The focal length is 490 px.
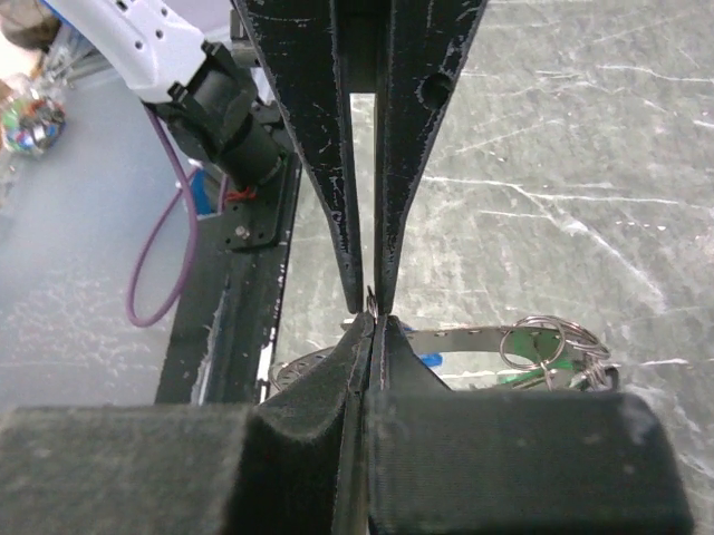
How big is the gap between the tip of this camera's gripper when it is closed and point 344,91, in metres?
0.069

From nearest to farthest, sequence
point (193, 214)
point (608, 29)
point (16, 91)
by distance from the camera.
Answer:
1. point (608, 29)
2. point (193, 214)
3. point (16, 91)

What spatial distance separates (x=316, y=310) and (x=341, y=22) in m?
0.343

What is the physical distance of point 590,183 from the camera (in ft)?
1.243

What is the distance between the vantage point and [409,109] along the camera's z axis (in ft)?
0.390

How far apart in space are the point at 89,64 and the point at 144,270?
0.500m

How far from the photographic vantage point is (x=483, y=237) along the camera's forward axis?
398 mm

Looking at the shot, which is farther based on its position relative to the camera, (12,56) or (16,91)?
(12,56)

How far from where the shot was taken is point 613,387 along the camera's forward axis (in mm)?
308

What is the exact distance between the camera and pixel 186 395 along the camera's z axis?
0.448m

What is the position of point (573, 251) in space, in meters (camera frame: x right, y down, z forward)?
(0.168, -0.013, 0.361)

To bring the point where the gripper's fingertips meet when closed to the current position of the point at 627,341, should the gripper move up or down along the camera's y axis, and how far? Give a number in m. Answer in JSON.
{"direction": "down", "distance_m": 0.033}

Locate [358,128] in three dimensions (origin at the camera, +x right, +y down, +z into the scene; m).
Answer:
(0.003, -0.148, 0.515)

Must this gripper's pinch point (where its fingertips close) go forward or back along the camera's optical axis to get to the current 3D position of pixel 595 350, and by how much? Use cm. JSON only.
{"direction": "forward", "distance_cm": 16.4}

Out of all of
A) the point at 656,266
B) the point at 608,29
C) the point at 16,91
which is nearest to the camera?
the point at 656,266

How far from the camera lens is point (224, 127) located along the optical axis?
0.436 metres

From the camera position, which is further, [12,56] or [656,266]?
[12,56]

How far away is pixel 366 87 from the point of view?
0.127m

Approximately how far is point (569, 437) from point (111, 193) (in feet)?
2.306

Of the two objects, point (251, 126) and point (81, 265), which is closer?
point (251, 126)

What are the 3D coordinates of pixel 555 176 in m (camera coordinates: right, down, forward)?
(0.168, -0.077, 0.395)

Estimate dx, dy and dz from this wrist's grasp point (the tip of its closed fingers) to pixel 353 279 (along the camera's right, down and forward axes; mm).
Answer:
(-8, -14, 1)

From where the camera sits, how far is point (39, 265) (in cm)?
63.8

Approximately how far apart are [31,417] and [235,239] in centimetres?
48.2

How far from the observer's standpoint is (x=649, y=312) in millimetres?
319

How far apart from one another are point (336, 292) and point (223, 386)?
0.130 m

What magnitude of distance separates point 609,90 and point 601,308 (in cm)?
20.7
